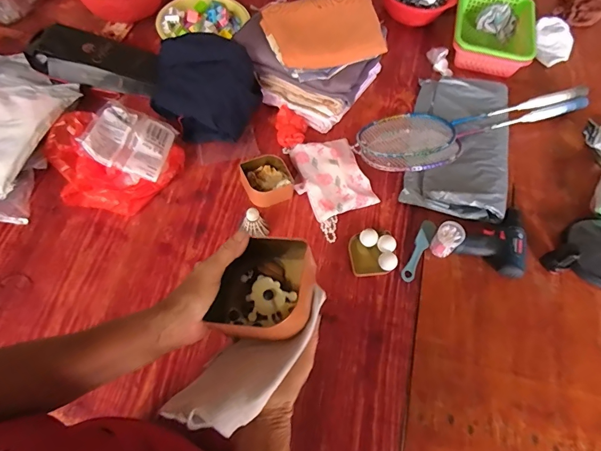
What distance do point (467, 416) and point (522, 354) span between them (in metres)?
0.170

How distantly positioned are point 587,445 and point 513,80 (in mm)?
953

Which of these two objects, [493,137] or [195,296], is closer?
[195,296]

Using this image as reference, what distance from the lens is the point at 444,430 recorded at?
2.359ft

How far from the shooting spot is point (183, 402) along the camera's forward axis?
38.2cm

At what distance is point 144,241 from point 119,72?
0.480 meters

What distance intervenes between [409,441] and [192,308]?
534mm

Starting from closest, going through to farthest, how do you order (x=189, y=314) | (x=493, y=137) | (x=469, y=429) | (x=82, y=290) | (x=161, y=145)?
(x=189, y=314), (x=469, y=429), (x=82, y=290), (x=161, y=145), (x=493, y=137)

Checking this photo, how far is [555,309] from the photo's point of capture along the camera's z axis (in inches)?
32.65

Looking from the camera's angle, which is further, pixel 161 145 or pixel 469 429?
pixel 161 145

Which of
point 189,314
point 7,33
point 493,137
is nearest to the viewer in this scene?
point 189,314

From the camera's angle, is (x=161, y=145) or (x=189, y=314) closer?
(x=189, y=314)

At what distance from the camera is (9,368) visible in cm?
34.5

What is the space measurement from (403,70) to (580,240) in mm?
645

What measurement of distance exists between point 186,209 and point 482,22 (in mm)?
1049

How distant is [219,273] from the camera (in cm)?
40.0

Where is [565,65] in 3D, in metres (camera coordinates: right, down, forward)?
(0.793, -0.478, 1.205)

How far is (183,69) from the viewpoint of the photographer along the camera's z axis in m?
0.936

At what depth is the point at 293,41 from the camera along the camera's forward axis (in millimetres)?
954

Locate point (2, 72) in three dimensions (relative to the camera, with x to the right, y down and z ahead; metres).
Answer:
(-0.776, -0.400, 1.049)

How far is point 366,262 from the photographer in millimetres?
868

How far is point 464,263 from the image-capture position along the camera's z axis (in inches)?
34.21

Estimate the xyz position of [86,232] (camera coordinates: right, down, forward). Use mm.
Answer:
(-462, 16, 868)
